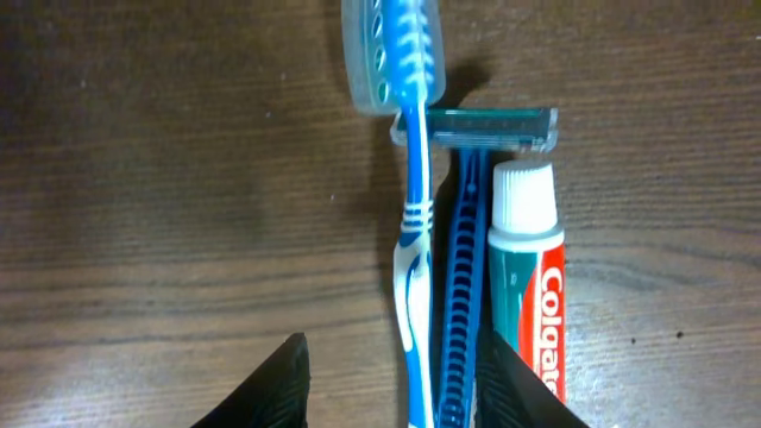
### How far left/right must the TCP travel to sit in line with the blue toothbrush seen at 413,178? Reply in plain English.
Laterally, the blue toothbrush seen at 413,178 lies away from the gripper tips by 0.010 meters right.

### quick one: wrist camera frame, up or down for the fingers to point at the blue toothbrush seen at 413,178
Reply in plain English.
In image space, the end effector points at the blue toothbrush seen at 413,178 after moving up.

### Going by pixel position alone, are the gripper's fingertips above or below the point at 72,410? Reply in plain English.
The gripper's fingertips appear above the point at 72,410 in the picture.

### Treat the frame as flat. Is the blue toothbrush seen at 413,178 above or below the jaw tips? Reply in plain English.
In the frame, the blue toothbrush seen at 413,178 is above the jaw tips.

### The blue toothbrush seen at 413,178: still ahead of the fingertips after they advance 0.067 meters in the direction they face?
No

